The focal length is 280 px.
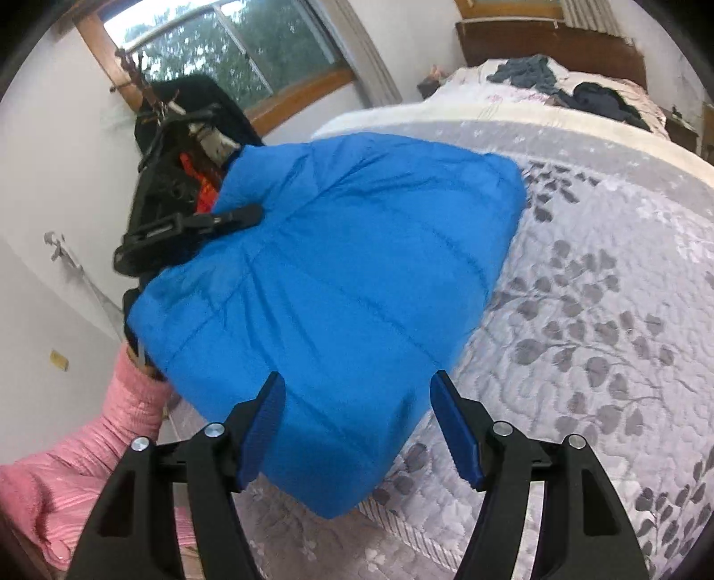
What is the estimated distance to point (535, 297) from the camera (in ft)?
0.704

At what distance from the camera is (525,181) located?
0.300 meters

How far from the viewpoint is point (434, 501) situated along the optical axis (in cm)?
16.1

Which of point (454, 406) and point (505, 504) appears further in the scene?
point (454, 406)

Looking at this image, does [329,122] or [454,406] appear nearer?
[454,406]

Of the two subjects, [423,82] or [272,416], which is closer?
[272,416]

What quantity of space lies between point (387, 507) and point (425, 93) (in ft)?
9.563

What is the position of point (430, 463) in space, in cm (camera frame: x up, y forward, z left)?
(-12.3, 18.1, -5.7)

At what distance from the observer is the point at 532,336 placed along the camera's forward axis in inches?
7.81

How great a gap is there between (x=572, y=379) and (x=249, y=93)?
1960 millimetres

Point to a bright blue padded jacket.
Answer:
[339, 277]

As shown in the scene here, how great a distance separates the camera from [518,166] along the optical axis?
0.323 m

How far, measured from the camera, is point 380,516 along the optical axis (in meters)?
0.172

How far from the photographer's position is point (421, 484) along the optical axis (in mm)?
174

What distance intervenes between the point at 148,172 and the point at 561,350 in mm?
429

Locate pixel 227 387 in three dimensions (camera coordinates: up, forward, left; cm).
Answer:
(-5.1, 14.9, 7.9)

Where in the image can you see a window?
[232, 54]

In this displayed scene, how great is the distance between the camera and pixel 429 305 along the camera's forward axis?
0.167m

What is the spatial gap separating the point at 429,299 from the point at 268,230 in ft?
0.459

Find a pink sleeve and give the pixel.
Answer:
(89, 451)
